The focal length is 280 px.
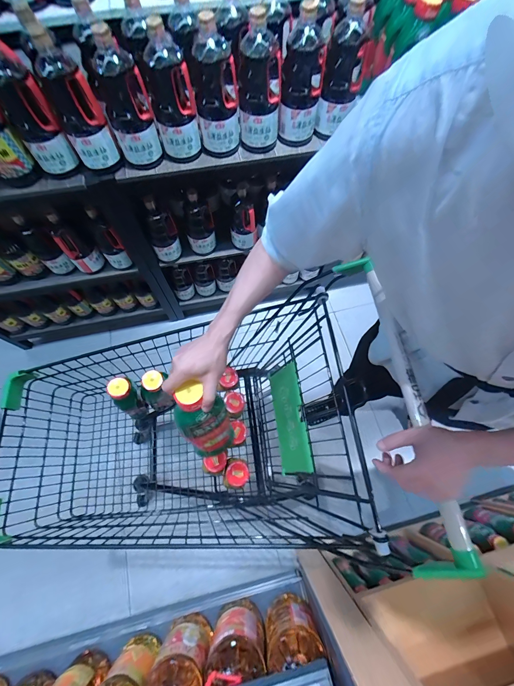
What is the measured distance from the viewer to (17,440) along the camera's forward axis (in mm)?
639

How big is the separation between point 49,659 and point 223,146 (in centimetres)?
167.7

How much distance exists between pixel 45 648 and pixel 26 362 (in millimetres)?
1174

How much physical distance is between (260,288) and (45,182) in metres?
0.693

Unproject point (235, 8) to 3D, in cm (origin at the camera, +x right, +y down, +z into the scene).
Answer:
(-5.2, -81.8, 68.8)

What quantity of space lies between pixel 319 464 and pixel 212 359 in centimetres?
33.7

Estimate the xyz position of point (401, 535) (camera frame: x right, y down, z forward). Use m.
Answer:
(0.546, 0.726, 1.064)

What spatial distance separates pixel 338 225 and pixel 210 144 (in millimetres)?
612

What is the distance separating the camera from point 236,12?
693mm

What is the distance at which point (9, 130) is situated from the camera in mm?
627

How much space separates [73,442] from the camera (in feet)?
2.677

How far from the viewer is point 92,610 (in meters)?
1.095

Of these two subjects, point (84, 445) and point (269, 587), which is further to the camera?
point (269, 587)

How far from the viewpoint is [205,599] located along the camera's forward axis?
100.3cm

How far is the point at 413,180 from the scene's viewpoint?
0.714 ft

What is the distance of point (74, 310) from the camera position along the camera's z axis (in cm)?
127.4

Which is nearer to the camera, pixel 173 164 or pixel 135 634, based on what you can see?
pixel 173 164

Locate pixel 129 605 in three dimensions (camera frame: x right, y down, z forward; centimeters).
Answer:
(-50.1, 102.8, 110.5)

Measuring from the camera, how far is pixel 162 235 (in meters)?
0.967

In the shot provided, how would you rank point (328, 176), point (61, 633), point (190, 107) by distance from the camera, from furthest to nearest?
point (61, 633)
point (190, 107)
point (328, 176)

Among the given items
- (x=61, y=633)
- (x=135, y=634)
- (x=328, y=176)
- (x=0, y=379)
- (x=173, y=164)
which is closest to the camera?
(x=328, y=176)

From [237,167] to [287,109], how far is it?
184 millimetres
